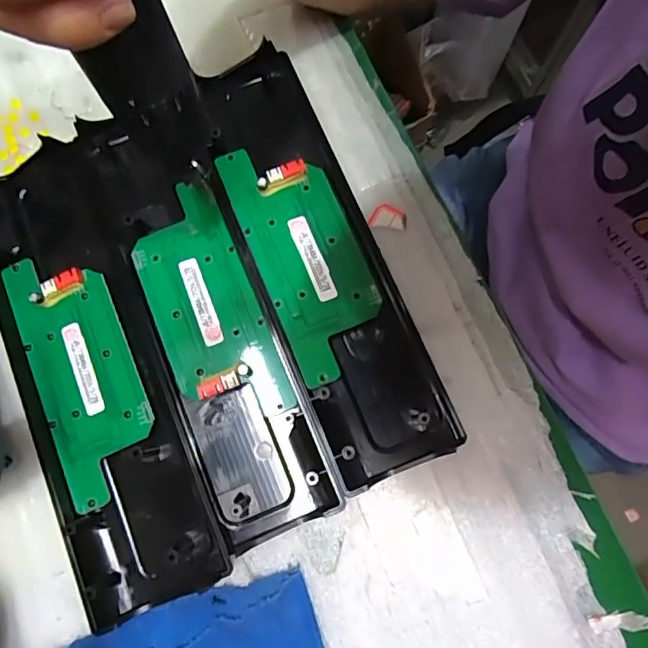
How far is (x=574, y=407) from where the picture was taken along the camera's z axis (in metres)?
0.41

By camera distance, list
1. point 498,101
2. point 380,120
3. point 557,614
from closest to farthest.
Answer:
point 557,614, point 380,120, point 498,101

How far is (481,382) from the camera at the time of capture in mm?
272

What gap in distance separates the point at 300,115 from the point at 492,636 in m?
0.30

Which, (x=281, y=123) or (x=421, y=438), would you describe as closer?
(x=421, y=438)

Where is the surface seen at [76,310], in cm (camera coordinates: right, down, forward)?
(-13.1, -0.7, 26.8)

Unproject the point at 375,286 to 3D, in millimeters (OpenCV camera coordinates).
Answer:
(27, -20, 268)

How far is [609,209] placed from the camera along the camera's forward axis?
27.8 centimetres

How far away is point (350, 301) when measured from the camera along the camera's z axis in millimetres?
266

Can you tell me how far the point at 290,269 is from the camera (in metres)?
0.27

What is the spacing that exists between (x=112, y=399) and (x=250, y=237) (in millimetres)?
110

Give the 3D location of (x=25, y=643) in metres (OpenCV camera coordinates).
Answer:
(-0.149, 0.159, 0.251)

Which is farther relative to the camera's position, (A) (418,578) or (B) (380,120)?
(B) (380,120)

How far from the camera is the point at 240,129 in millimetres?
312

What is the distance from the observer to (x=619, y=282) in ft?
0.97

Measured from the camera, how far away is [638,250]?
27.8 centimetres

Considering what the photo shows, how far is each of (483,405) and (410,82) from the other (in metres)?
0.84

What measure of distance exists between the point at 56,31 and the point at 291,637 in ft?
0.84

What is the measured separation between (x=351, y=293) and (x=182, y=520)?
0.14 m

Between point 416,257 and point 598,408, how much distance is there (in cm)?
22.0

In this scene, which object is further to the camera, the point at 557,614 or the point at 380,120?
the point at 380,120

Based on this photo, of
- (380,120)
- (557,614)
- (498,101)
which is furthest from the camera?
(498,101)

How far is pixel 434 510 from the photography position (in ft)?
0.84
